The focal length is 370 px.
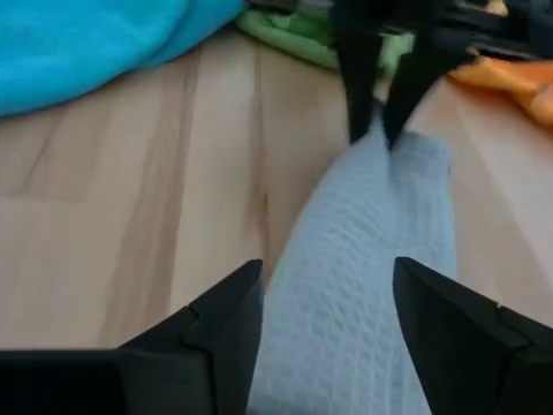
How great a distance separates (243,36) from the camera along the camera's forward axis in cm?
32.2

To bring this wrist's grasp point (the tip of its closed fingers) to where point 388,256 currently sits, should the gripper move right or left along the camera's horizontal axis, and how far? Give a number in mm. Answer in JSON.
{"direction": "right", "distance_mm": 41}

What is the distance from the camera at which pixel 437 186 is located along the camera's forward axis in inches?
8.92

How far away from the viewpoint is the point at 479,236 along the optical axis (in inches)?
9.49

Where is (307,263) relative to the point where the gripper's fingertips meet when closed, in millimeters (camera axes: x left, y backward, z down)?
(1, -59, 6)

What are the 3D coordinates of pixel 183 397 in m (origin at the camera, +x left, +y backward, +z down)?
(0.012, -0.050, 0.025)

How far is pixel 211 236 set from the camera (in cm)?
19.1

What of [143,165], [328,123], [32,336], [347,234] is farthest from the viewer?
[328,123]

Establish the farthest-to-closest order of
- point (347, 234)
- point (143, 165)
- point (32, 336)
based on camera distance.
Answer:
point (143, 165) → point (347, 234) → point (32, 336)

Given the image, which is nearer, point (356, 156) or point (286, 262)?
point (286, 262)

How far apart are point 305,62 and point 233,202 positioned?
0.572 ft

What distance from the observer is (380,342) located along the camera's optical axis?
0.155 meters

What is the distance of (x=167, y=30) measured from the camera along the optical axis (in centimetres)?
25.9

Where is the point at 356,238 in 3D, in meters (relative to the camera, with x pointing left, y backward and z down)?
(-0.040, -0.182, 0.015)

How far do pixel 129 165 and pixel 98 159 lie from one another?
0.016 metres

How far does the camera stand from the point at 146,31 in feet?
0.835

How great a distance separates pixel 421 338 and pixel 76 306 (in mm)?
135

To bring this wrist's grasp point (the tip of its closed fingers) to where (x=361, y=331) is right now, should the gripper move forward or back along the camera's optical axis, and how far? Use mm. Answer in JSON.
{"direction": "forward", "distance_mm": 46}

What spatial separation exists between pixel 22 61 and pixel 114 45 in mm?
53

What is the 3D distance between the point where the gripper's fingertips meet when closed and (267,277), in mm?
80

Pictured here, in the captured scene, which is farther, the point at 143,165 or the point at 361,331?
the point at 143,165

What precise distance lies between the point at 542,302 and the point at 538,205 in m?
0.096

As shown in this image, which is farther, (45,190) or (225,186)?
(225,186)

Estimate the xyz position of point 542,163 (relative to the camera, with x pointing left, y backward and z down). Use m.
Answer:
(-0.238, -0.322, -0.040)

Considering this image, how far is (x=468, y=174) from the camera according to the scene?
282mm

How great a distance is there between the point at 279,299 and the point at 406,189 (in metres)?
0.109

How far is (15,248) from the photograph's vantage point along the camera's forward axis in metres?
0.163
